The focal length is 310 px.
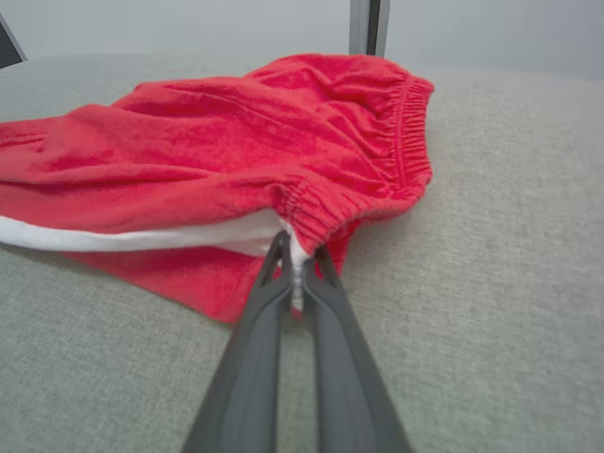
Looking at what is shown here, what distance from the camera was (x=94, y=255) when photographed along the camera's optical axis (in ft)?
0.496

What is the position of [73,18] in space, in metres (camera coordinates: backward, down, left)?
(-0.736, -0.518, 0.568)

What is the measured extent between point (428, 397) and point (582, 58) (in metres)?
0.671

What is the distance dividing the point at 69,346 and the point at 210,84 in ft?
0.465

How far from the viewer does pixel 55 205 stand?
161 mm

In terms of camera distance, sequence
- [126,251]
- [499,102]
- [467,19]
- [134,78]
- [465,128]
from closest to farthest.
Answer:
[126,251], [465,128], [499,102], [134,78], [467,19]

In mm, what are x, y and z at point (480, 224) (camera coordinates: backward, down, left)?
(-150, -1, -87)

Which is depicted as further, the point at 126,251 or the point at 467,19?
the point at 467,19

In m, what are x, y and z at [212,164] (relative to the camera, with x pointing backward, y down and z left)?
(-0.160, -0.032, 0.046)

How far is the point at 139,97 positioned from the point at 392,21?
55.2cm

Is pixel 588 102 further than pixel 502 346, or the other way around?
pixel 588 102

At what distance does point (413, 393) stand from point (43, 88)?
472mm

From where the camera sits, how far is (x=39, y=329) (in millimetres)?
132

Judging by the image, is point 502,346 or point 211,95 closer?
point 502,346

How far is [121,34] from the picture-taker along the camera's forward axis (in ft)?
2.389

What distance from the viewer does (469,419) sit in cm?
10.1

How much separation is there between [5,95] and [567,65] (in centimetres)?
82.7

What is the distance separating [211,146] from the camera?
0.164m

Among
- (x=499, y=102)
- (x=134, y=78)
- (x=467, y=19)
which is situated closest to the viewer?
(x=499, y=102)

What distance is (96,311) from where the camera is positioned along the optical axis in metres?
0.136

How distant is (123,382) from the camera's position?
0.116 metres

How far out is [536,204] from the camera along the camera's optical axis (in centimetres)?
15.7
